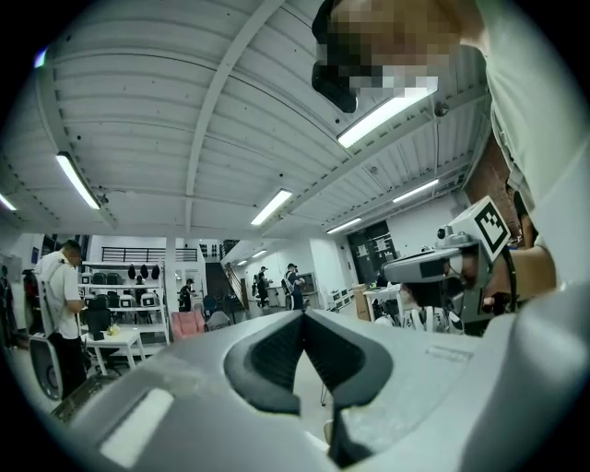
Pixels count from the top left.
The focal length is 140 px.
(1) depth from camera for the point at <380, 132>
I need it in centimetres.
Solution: 153.3
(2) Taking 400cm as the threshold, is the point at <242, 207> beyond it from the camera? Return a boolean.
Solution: false
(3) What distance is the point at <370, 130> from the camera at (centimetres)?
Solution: 115.4
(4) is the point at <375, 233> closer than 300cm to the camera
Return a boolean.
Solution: false
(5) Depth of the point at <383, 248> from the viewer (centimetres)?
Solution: 421.8
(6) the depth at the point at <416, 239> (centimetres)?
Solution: 373.9
